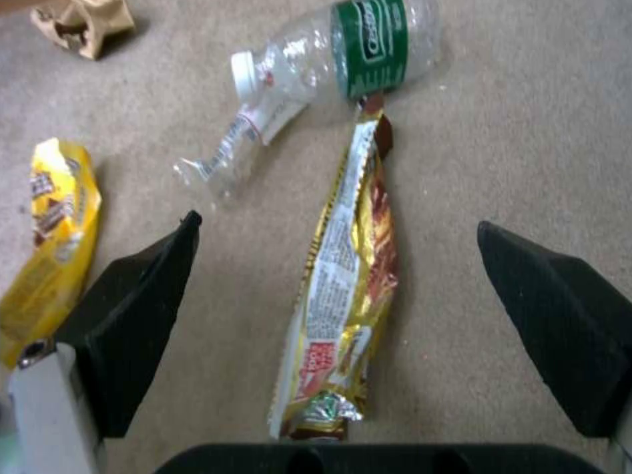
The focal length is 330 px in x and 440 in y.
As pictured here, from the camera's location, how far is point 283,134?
0.307 m

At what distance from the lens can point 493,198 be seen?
0.714 feet

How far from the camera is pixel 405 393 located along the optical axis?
0.189 meters

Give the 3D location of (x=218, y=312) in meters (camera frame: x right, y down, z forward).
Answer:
(-0.085, 0.049, 0.285)

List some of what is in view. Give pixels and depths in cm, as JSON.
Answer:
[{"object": "yellow snack wrapper", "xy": [51, 244], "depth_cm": 32.0}, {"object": "green label", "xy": [375, 47], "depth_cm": 25.0}]

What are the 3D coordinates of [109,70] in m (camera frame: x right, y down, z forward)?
(-0.282, -0.170, 0.441)

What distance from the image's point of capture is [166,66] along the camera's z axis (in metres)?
0.405

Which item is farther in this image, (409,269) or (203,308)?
(203,308)

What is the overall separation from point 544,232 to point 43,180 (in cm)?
45.6

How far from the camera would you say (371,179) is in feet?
0.772

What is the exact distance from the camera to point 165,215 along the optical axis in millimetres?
297

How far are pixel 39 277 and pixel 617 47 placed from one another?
1.634 feet

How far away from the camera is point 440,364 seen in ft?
0.626

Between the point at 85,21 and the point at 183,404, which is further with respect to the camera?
the point at 85,21

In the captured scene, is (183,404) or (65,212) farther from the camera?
(65,212)

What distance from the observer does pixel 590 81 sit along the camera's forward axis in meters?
0.232

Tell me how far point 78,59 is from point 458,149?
0.539 metres

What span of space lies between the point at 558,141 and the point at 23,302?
44.2cm
